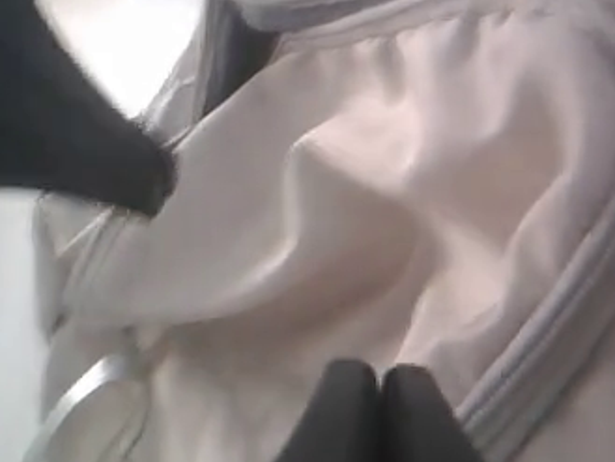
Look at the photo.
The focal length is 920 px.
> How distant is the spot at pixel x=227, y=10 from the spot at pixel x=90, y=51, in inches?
31.7 inches.
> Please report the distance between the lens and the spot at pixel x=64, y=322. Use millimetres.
485 millimetres.
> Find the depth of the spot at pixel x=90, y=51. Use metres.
1.201 metres.
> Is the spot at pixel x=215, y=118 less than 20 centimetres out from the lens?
No.
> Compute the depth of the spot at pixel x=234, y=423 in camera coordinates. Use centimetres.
41.8 centimetres.
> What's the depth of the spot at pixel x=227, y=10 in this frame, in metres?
0.443 metres.
